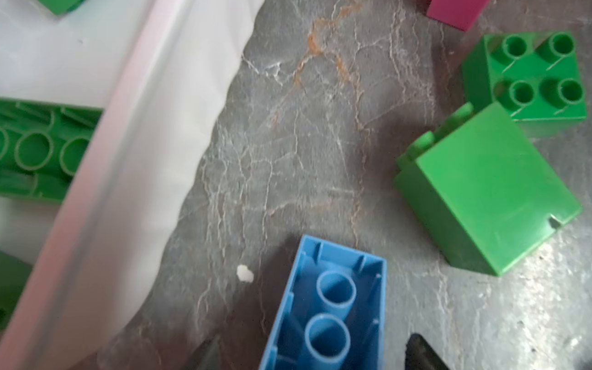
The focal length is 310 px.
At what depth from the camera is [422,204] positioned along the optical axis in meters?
0.104

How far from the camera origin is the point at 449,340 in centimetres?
11.0

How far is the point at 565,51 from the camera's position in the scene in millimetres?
102

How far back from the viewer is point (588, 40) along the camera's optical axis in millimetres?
121

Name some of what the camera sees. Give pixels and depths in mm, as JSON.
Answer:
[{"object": "white bin", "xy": [143, 95], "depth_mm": 65}]

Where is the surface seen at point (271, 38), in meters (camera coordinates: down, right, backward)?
(-0.060, -0.010, -0.135)

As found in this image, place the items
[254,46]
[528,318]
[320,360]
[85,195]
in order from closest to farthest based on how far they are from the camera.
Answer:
[85,195]
[320,360]
[528,318]
[254,46]

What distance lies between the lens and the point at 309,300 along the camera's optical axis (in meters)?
0.104

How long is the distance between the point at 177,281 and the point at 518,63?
0.480ft

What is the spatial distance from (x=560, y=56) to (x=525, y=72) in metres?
0.011

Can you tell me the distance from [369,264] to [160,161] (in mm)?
76

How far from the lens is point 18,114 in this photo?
11.5 centimetres

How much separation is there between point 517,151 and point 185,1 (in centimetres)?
9.6

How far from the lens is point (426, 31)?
0.422 ft

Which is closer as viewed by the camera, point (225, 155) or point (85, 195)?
point (85, 195)

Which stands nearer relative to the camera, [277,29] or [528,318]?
[528,318]

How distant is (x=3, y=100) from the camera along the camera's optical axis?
0.110 meters

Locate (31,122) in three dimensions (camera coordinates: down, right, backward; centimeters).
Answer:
(-2.1, -9.5, -11.7)
